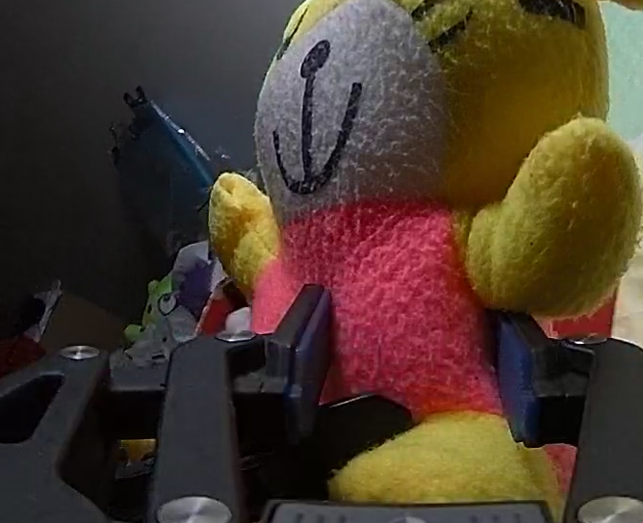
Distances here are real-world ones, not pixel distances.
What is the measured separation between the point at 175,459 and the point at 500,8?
92 millimetres

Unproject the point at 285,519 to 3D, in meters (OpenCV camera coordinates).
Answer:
(-0.004, 0.023, 0.062)

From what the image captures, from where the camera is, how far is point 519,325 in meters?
0.11

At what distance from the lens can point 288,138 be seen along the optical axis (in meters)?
0.14

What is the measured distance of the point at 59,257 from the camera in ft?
6.33

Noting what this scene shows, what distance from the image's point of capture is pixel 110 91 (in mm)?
1159

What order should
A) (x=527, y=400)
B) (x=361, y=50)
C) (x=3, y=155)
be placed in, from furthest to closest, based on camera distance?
(x=3, y=155)
(x=361, y=50)
(x=527, y=400)

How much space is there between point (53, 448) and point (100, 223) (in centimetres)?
162.1

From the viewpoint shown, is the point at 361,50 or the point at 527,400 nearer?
the point at 527,400

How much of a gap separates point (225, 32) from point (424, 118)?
866 millimetres

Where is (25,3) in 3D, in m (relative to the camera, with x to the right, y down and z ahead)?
(-0.490, -0.392, 1.040)

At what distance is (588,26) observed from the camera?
4.89 inches

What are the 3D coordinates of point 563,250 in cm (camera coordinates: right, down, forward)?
(3.8, -0.1, 11.0)

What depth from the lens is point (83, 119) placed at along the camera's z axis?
1259 mm

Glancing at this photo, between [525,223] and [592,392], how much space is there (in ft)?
0.12

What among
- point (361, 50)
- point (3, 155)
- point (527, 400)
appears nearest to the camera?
point (527, 400)

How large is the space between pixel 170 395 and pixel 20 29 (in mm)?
1203

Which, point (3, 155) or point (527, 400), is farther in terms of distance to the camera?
point (3, 155)

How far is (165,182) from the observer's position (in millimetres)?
1185

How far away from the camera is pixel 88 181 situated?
1462 mm

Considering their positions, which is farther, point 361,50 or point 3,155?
point 3,155

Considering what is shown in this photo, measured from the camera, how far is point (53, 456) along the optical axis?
0.07m
